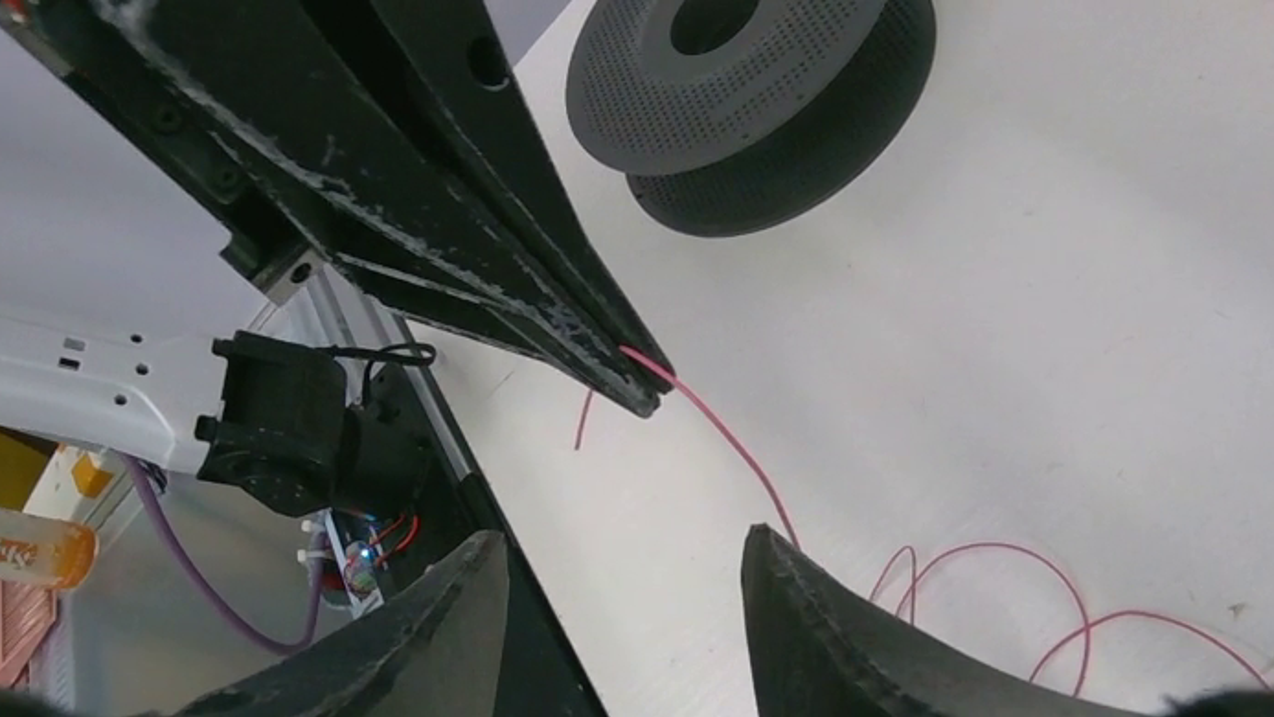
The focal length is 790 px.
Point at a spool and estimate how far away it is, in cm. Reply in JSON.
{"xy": [741, 100], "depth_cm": 38.7}
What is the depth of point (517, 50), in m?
0.663
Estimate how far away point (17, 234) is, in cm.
63.3
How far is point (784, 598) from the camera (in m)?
0.110
